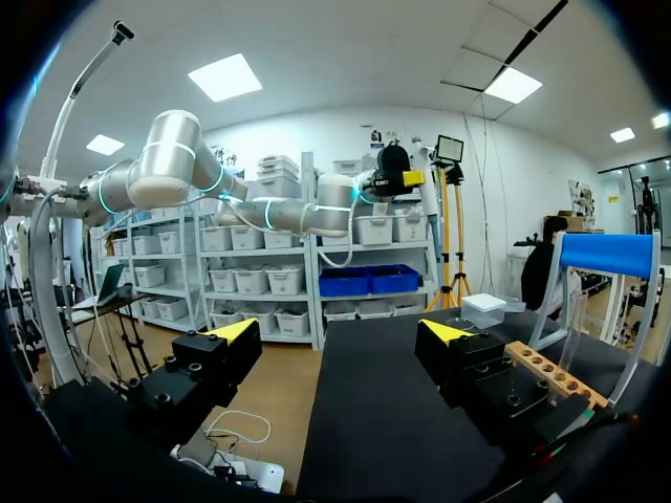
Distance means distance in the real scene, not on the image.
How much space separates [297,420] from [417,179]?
1362mm

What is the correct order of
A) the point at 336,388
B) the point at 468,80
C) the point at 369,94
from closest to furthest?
the point at 336,388, the point at 468,80, the point at 369,94

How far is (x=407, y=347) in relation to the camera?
49.5cm

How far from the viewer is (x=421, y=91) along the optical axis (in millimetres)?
1942

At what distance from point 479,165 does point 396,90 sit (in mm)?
1385

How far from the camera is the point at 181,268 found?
2418mm

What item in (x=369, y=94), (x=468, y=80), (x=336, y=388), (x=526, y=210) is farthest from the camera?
(x=526, y=210)

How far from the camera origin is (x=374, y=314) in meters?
1.872

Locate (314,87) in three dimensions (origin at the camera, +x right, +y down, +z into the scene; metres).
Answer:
(-0.273, -1.671, 1.918)

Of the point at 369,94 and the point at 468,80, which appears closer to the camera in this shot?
the point at 468,80

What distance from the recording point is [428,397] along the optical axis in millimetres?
293

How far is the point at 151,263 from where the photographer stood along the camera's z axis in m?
2.424

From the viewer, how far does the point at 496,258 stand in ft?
7.622

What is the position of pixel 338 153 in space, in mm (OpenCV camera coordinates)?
(-18, -1028, 2360)

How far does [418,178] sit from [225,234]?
201.9 cm

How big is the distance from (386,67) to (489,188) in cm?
190.2

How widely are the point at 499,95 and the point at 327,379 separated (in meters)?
3.053

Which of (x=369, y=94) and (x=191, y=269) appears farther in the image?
(x=191, y=269)

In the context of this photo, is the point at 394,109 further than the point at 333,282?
Yes

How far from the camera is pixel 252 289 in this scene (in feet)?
6.267

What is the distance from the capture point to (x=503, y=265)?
7.609ft

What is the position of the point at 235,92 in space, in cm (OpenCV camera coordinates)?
(-108.8, -158.2, 171.8)

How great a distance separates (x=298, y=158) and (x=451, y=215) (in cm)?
186.5
